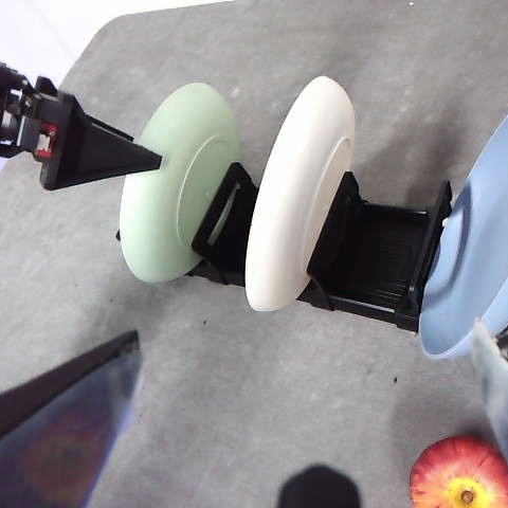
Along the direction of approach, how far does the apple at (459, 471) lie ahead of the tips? 0.115 meters.
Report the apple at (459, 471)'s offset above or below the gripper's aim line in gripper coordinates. Down 0.165 meters.
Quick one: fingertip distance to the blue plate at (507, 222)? 0.267 meters.
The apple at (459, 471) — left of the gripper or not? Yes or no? No.
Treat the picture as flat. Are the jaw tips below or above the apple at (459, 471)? Above.
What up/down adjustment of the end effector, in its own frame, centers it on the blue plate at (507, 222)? Down 0.035 meters.
